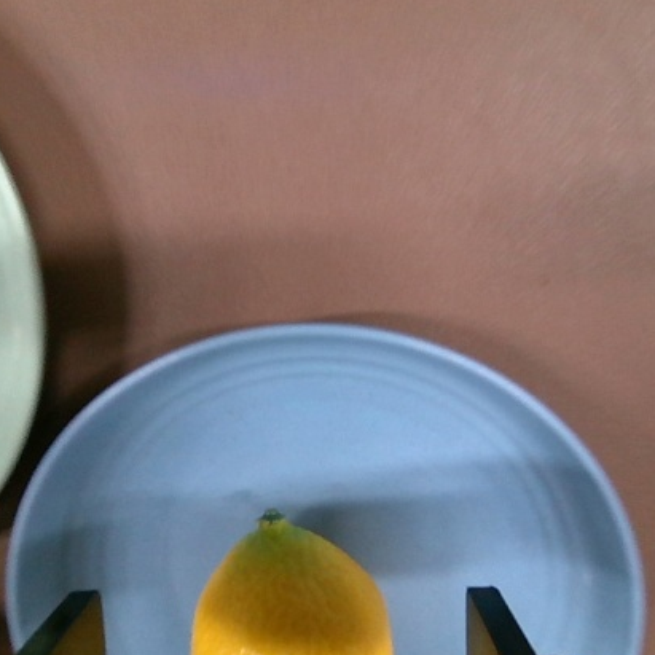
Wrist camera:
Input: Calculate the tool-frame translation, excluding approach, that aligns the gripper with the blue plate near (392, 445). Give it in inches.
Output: right: 1.3 in and up: 1.3 in
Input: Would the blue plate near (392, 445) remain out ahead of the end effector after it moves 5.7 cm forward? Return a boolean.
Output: false
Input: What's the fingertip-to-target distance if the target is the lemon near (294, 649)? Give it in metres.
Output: around 0.013 m
